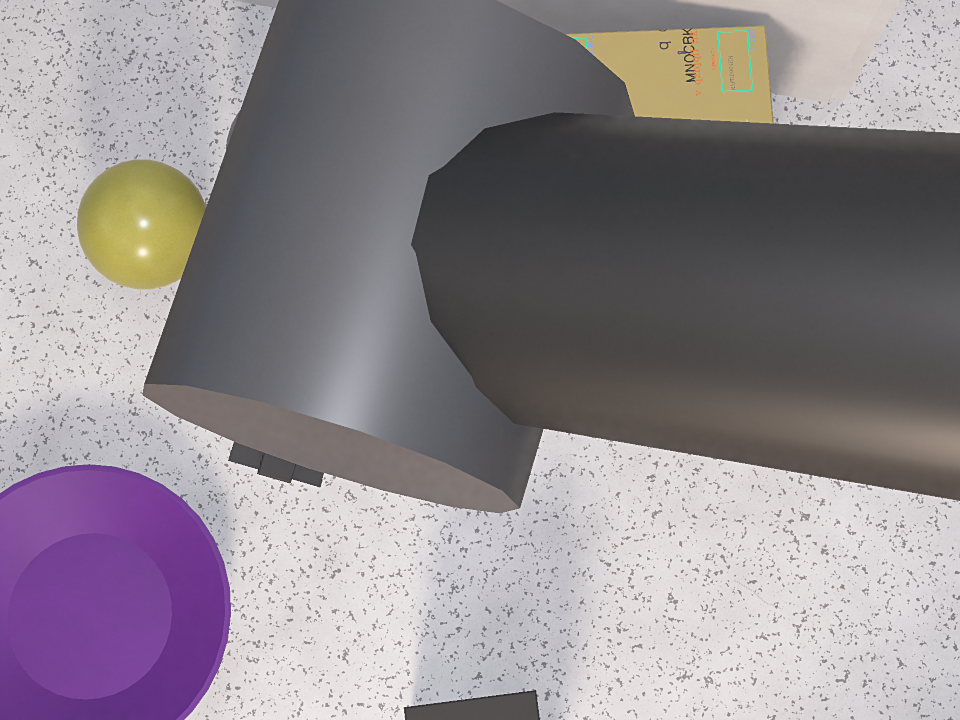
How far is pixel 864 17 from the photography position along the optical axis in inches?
31.20

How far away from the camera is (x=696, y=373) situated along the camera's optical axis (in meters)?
0.38

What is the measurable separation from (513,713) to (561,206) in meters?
0.41

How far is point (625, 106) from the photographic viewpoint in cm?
46.5

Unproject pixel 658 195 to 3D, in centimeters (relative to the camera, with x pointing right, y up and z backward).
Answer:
(4.1, 3.8, -38.5)

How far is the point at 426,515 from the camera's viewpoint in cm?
85.2

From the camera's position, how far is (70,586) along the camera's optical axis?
0.84 meters

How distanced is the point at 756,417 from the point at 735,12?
18.79 inches

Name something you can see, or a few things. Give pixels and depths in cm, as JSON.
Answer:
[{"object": "plate", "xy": [106, 598], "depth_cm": 84.0}]

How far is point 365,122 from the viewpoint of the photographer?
0.42 meters

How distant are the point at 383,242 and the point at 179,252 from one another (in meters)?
0.43

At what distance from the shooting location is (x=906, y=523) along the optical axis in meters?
0.85

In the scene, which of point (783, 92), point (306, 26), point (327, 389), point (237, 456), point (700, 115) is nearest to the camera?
point (327, 389)

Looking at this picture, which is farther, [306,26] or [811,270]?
[306,26]

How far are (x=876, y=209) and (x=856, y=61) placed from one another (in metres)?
0.52

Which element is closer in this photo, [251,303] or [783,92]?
[251,303]

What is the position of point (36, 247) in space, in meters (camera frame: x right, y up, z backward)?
(-0.236, 0.060, -0.884)

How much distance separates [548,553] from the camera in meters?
0.85
